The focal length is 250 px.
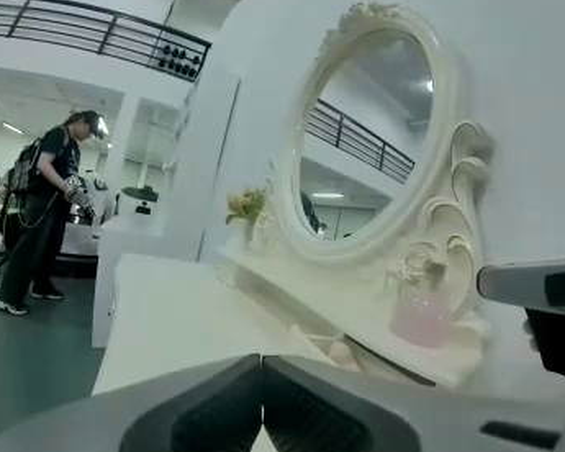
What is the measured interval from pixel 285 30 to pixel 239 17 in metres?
1.623

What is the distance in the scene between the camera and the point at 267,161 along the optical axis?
3.180ft

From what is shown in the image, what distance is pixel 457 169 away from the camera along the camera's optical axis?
1.106 ft

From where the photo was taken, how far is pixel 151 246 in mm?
1287

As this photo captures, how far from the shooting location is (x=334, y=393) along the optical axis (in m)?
0.071

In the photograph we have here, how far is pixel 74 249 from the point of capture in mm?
2035

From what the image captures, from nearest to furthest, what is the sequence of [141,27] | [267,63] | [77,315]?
[267,63] → [77,315] → [141,27]

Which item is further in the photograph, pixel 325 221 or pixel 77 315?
pixel 77 315

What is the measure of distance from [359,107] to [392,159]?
197 millimetres

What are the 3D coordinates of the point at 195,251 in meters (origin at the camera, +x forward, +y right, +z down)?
(1.423, -0.523, 0.152)

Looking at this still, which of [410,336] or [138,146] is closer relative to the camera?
[410,336]

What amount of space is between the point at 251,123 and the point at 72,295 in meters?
2.127

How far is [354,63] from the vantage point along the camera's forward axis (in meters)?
0.618

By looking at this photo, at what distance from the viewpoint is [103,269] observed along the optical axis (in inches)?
46.37

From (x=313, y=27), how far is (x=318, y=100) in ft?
1.536

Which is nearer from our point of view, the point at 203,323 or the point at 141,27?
the point at 203,323

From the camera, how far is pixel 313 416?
72mm

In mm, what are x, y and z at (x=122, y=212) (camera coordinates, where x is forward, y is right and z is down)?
(2298, -1695, -164)

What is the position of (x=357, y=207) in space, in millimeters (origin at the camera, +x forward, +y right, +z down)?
(544, 168, -42)

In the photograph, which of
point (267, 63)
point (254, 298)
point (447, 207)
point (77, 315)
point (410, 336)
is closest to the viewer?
point (410, 336)

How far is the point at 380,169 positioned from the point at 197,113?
4.157ft

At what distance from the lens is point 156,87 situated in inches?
116.08

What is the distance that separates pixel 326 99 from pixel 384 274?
546 millimetres
